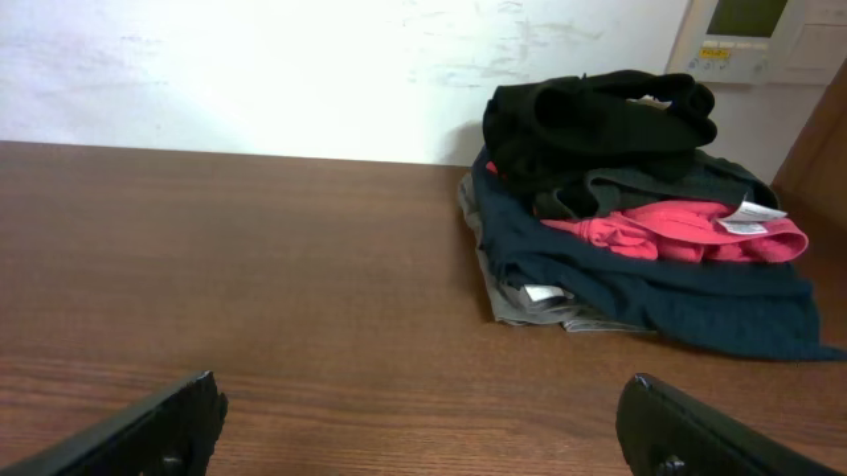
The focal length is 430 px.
1. Is the gripper going to be short of the red garment at column 671, row 230 even after moving 100 mm in the direction it points? Return a boolean.
True
2. gripper has to go right for the red garment at column 671, row 230? Return a boolean.
True
3. How should I move, left or right, to get my gripper in line with the black fabric at column 733, row 308?
right
4. how far in front of the tool tip is the black fabric at column 733, row 308, along the approach
In mm, please. Roughly is fine. Just the number.
200
